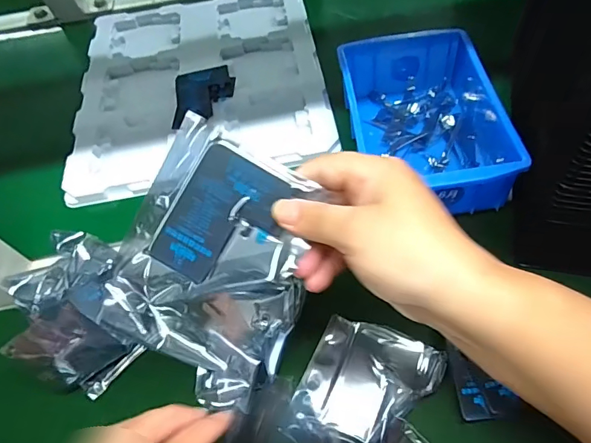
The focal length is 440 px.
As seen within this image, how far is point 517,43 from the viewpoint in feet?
1.751

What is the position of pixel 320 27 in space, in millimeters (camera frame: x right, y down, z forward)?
(36, -261, 601)

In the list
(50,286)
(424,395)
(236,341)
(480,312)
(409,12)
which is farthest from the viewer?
(409,12)

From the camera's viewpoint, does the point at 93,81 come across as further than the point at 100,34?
No

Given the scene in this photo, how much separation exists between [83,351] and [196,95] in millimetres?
290

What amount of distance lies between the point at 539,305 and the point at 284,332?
0.659 feet

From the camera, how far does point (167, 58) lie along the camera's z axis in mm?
576

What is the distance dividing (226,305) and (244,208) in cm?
11.9

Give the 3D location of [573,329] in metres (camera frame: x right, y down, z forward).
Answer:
(0.127, 0.050, 0.186)

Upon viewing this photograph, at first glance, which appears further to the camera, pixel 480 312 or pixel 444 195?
pixel 444 195

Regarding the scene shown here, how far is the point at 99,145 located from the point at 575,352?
47.9cm

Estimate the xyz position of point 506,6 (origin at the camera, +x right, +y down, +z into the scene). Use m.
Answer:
(0.283, -0.285, 0.568)

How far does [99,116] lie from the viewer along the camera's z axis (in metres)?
0.522

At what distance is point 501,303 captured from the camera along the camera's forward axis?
188 mm

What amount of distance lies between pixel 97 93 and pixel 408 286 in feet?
1.587

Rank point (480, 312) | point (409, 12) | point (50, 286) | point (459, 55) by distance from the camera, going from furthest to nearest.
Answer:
point (409, 12) → point (459, 55) → point (50, 286) → point (480, 312)

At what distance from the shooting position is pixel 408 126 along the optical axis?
1.479ft

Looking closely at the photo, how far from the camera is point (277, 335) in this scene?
0.341 metres

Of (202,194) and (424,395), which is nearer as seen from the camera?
(202,194)

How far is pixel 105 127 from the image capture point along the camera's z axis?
513 mm

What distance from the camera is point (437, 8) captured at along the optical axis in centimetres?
60.3

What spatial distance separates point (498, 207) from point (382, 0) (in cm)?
39.6

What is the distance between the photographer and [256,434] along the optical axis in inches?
11.72
